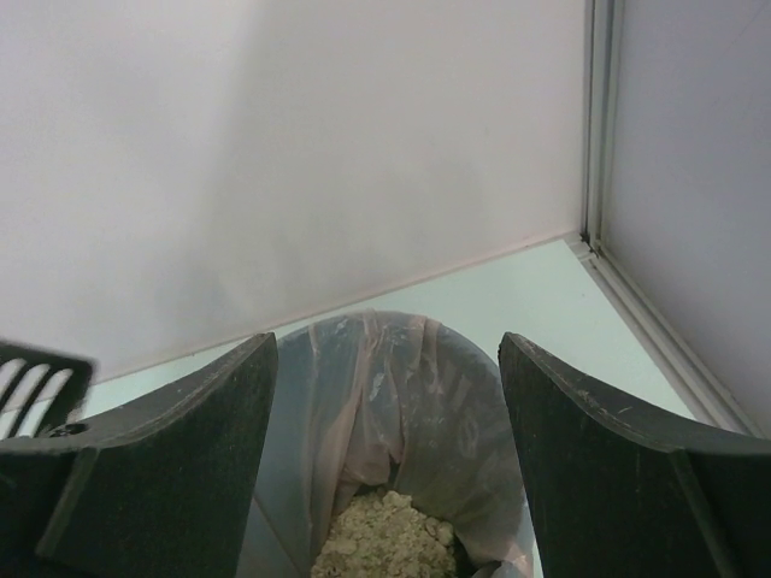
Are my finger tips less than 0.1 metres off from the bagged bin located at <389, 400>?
nope

